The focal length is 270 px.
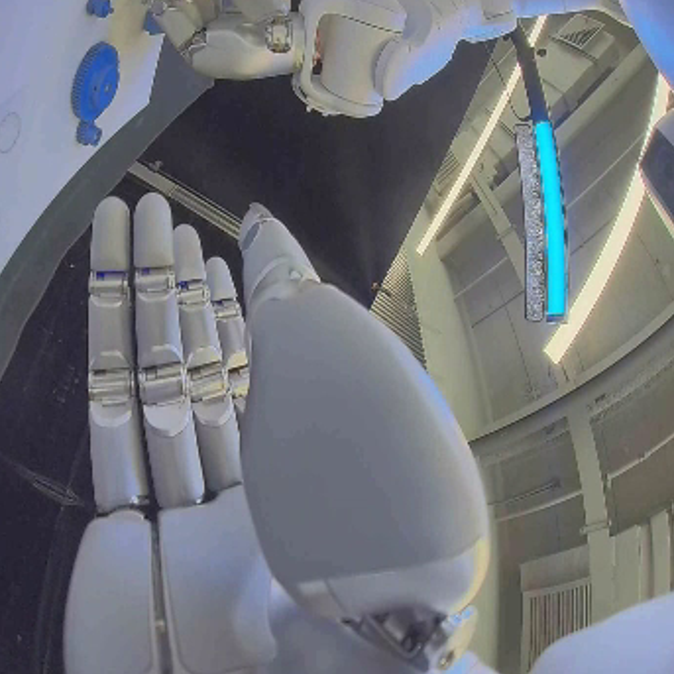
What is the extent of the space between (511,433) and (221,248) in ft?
6.64

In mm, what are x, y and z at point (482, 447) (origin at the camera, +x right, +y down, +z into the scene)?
(1095, 654, 1792)

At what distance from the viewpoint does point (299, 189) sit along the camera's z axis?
3.613 ft

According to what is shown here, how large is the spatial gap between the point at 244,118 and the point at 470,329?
8.991ft

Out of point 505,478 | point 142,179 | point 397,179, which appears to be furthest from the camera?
point 505,478

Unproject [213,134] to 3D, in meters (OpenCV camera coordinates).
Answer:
(-0.469, -0.642, 0.843)

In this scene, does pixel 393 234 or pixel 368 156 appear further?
pixel 393 234

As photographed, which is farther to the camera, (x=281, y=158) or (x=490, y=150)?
(x=490, y=150)

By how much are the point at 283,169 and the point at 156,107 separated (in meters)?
0.78

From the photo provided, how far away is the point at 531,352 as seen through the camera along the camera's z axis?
7.361ft

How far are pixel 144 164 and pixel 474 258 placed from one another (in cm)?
321.2

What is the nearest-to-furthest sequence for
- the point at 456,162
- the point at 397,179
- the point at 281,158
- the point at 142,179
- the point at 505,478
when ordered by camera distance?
the point at 142,179 → the point at 281,158 → the point at 397,179 → the point at 505,478 → the point at 456,162

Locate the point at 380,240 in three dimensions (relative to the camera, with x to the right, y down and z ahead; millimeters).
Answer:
(240, -414, 1399)

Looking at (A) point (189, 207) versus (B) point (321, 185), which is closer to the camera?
(A) point (189, 207)

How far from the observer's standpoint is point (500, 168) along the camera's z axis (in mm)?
2756

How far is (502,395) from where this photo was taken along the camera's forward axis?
2.34 meters

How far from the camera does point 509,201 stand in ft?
8.37

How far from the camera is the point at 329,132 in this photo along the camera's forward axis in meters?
1.02

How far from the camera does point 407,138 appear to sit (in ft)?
3.79

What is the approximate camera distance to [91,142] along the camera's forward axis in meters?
0.15

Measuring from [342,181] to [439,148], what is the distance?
1.888 ft

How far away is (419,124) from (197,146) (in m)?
1.04

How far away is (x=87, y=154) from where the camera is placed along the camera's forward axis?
6.93 inches
